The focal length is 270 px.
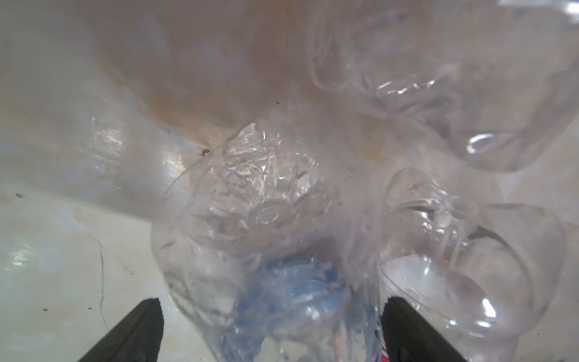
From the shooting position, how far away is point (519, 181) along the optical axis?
0.16m

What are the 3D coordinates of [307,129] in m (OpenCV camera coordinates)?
(0.007, -0.019, 0.109)

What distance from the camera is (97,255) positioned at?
0.11 metres

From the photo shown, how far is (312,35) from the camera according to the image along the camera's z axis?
3.56 inches

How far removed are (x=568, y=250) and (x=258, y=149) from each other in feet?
0.84

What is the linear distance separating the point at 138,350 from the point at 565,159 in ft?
0.73

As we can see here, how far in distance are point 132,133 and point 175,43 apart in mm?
33

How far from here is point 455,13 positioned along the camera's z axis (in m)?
0.10

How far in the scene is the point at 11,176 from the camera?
0.09 meters

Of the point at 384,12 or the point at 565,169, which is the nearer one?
the point at 384,12

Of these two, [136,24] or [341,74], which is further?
[341,74]

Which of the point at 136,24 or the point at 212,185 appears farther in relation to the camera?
the point at 212,185

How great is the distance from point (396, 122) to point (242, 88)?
0.07 meters

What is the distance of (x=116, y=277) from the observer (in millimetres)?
121

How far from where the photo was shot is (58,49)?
0.07 metres

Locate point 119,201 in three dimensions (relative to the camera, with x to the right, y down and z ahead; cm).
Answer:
(-6.6, 0.7, 10.2)

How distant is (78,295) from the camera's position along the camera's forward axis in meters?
0.12
